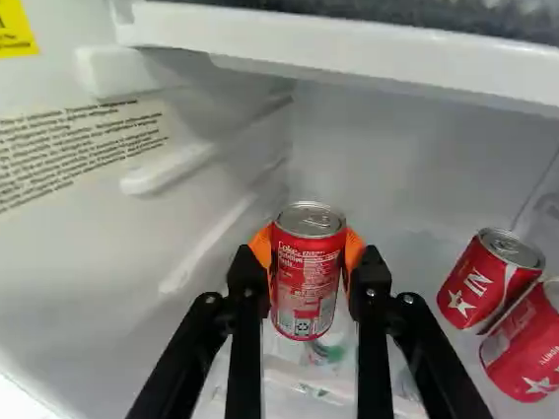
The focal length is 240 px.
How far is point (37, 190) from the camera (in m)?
0.087
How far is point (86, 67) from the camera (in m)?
0.091
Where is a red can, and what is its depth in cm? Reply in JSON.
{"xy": [307, 272], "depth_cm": 17.0}
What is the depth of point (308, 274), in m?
0.171
